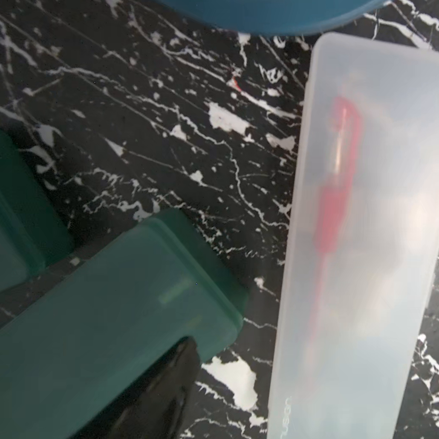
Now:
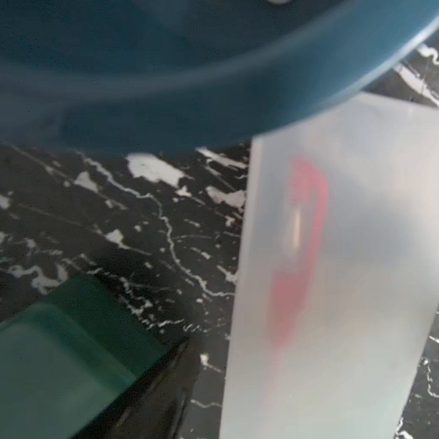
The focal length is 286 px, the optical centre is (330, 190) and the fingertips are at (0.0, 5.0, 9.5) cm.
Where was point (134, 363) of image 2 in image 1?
[213, 274]
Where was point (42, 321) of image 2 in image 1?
[154, 227]
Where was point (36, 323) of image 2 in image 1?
[151, 228]
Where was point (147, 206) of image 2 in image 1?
[222, 151]
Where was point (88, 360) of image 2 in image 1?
[185, 263]
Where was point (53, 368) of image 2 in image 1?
[160, 265]
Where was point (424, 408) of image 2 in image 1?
out of view
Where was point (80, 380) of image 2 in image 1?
[180, 277]
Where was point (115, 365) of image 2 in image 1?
[202, 271]
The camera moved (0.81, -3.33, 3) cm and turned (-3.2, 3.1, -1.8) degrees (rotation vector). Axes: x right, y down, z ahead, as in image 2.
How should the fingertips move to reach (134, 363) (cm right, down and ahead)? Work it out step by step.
Same point in image 1: (213, 274)
Lens distortion: small
Without the rotation = (213, 274) rotated by (3.2, -3.1, 1.8) degrees = (194, 255)
Parallax in y = 255 - 363 = -108 px
Pixels from centre = 255 - 190 = 65 px
Depth = (focal length * move down - pixels from centre * move ahead) / parallax = (286 * (-3.33) - 65 * 3) / (-108) = (-952.38 - 195) / (-108) = -1147.38 / (-108) = 10.6 cm
Right of the camera ~ -7.3 cm
Down from the camera ~ 6.0 cm
From the fingertips = (right, down, depth) - fingertips = (-7.3, 6.0, 10.6) - (0.0, 5.0, 9.5) = (-7.3, 1.0, 1.1) cm
Would closing now pinch that exact spot? no
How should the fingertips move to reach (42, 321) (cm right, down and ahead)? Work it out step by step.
Same point in image 1: (154, 227)
Lens distortion: small
Without the rotation = (154, 227) rotated by (3.2, -3.1, 1.8) degrees = (132, 206)
Parallax in y = 206 - 321 = -115 px
Pixels from centre = 206 - 190 = 16 px
Depth = (focal length * move down - pixels from centre * move ahead) / parallax = (286 * (-3.33) - 16 * 3) / (-115) = (-952.38 - 48) / (-115) = -1000.38 / (-115) = 8.7 cm
Right of the camera ~ -8.8 cm
Down from the camera ~ 3.8 cm
From the fingertips = (right, down, depth) - fingertips = (-8.8, 3.8, 8.7) - (0.0, 5.0, 9.5) = (-8.8, -1.2, -0.8) cm
Would closing now pinch that exact spot? no
